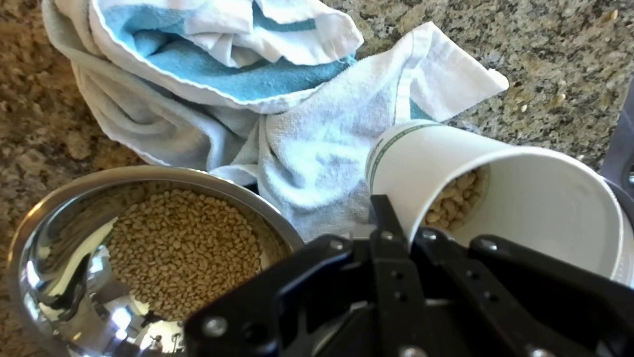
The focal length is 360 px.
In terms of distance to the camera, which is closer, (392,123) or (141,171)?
(141,171)

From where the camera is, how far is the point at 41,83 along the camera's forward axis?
0.300 meters

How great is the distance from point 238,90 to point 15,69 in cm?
18.3

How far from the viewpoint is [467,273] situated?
98 mm

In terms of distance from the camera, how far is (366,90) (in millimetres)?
290

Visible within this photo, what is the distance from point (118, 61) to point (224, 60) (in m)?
0.070

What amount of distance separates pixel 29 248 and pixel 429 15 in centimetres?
37.1

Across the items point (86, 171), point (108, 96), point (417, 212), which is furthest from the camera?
point (86, 171)

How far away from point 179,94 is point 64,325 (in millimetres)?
232

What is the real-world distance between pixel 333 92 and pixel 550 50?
0.686 feet

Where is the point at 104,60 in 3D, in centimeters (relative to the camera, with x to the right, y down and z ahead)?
(-15.4, -8.5, 26.1)

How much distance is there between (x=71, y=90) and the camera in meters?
0.305

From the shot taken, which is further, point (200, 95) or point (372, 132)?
point (372, 132)

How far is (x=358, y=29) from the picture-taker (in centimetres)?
30.7

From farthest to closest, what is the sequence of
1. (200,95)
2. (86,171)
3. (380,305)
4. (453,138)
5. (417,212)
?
(86,171), (200,95), (453,138), (417,212), (380,305)

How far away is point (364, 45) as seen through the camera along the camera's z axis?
31.2 cm

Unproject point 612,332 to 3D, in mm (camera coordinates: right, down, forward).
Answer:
(72, 38, 90)

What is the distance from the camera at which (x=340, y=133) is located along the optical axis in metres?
0.324

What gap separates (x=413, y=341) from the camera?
72 mm

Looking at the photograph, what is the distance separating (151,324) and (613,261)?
0.368 metres

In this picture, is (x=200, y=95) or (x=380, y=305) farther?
(x=200, y=95)

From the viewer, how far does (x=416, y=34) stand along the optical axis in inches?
11.37

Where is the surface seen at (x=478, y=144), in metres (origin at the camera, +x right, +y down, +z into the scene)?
(0.062, -0.014, 0.142)
